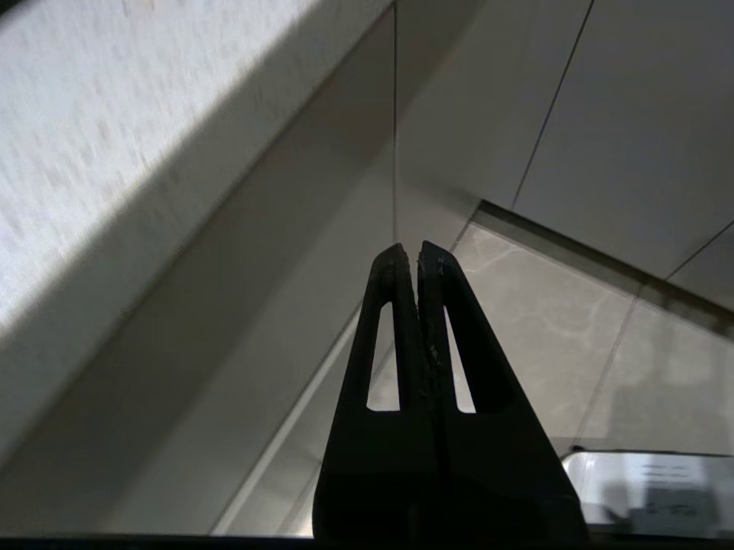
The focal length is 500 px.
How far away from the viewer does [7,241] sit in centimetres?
14.8

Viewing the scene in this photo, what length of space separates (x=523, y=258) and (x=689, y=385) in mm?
402

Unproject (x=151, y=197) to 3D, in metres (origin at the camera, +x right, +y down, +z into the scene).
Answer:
(-0.071, -0.026, 0.163)

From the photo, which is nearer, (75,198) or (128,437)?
(75,198)

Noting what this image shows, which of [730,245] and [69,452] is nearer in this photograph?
[69,452]

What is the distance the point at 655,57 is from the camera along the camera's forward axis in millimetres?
619

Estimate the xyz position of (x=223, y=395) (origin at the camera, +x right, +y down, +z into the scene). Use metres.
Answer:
(-0.102, 0.085, 0.351)

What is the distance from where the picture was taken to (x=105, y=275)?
161 millimetres

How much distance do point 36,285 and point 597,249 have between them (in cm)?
101.0

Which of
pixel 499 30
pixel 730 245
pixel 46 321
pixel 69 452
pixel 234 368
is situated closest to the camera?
pixel 46 321

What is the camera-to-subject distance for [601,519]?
2.121 feet

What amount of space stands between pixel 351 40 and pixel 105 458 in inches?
9.51

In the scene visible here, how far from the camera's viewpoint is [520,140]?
86.0 centimetres

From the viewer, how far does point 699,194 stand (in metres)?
0.75

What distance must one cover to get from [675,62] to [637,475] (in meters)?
0.54

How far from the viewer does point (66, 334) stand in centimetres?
15.8

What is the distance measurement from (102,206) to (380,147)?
267 millimetres

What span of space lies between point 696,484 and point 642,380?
34.0cm

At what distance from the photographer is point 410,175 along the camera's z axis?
0.49 m

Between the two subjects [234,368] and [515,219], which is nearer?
[234,368]

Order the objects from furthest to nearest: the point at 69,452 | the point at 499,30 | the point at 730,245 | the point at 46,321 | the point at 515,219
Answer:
1. the point at 515,219
2. the point at 730,245
3. the point at 499,30
4. the point at 69,452
5. the point at 46,321

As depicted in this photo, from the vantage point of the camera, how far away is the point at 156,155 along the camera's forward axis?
0.528 feet

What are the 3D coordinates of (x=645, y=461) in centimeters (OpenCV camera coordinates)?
(38.0, 25.5, 67.6)
